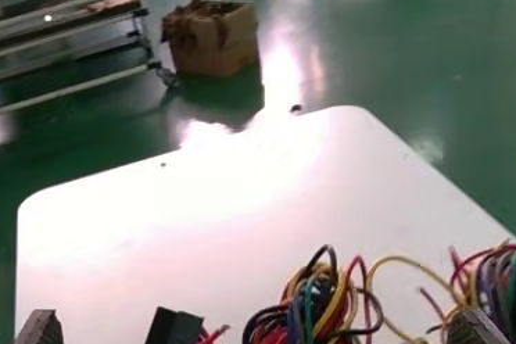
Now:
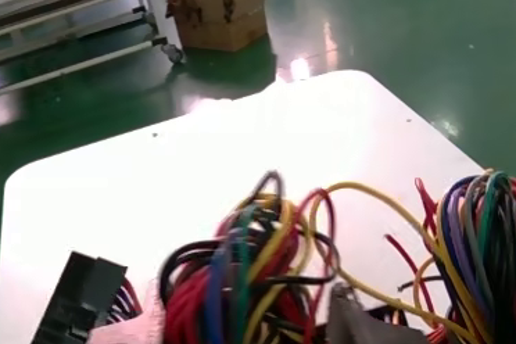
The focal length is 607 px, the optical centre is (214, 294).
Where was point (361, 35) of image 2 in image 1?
[350, 62]
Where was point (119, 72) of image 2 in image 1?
[114, 94]
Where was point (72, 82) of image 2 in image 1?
[67, 103]
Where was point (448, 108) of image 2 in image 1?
[432, 131]
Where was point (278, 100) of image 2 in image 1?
[279, 135]
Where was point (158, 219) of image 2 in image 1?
[169, 249]
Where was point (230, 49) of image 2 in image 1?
[223, 74]
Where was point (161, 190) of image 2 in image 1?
[171, 221]
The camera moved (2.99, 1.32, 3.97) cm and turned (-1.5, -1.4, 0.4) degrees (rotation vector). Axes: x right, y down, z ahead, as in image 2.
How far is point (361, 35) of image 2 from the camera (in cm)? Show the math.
Match in image 1: (350, 62)
Lens distortion: small
Without the rotation = (350, 62) rotated by (1.5, 1.4, -0.4) degrees = (365, 41)
Shift in y = 41 − 35 = 6 px, too small to triangulate
Estimated depth ≈ 267.8 cm
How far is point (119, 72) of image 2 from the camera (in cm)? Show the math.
Match in image 1: (114, 94)
Lens distortion: small
Without the rotation = (114, 94) rotated by (1.5, 1.4, -0.4) degrees = (127, 78)
Shift in x = 127 − 119 = 8 px, too small to triangulate
Estimated depth ≈ 295.2 cm
